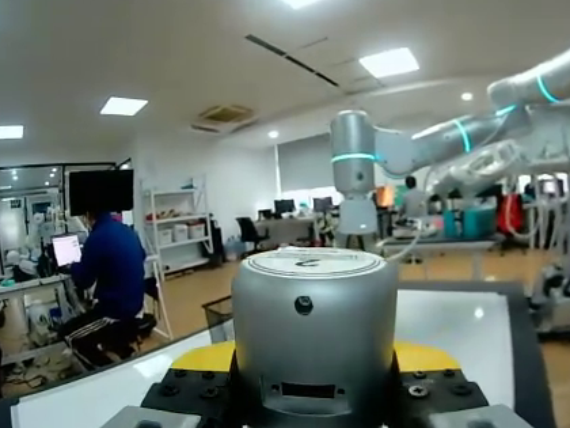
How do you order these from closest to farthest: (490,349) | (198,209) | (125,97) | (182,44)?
(490,349) < (182,44) < (125,97) < (198,209)

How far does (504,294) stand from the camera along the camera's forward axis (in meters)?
0.53

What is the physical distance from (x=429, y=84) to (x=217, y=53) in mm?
2809

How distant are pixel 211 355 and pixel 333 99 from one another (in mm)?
4589

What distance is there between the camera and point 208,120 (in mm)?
4684

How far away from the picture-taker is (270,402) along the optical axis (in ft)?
0.23

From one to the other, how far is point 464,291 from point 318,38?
2.70 m

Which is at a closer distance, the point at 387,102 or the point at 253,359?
the point at 253,359

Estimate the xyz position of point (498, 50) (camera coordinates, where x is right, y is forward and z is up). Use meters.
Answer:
(2.379, 2.227, 1.937)

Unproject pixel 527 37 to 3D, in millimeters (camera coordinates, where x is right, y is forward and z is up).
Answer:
(2464, 1771, 1936)

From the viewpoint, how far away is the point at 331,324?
69 mm

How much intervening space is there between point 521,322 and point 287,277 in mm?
582

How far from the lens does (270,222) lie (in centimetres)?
600.2

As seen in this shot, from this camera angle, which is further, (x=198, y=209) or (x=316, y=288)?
(x=198, y=209)

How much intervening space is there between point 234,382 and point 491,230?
1860 mm

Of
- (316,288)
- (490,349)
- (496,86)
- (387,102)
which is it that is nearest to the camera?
(316,288)

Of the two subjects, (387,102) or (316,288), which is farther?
(387,102)

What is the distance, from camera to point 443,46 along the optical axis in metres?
2.42

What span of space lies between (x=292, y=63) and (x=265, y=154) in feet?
11.29

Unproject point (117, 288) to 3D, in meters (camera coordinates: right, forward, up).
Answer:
(-0.980, 1.420, -0.416)

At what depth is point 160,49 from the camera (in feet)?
7.59

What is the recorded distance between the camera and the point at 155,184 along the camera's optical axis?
4.88 m

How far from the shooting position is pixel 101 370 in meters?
0.40
